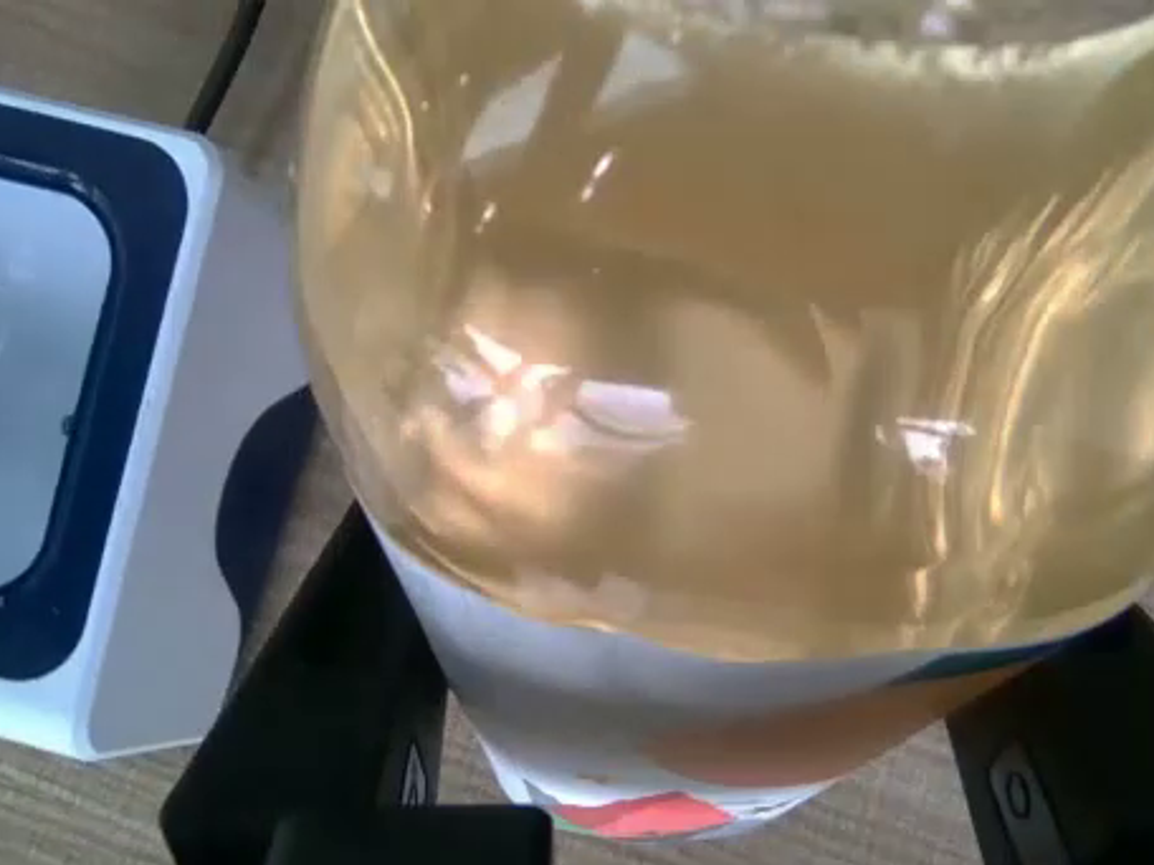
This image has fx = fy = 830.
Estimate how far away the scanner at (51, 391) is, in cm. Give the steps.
Physical size ≈ 10.5 cm
Edges: (51, 104), (51, 749)
Apparent size = 749 - 104 = 645 px
Distance = focal length × physical size / apparent size = 830 × 10.5 / 645 = 13.5 cm
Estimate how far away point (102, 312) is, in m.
0.132
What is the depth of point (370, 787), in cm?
7.0
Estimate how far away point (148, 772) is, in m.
0.182
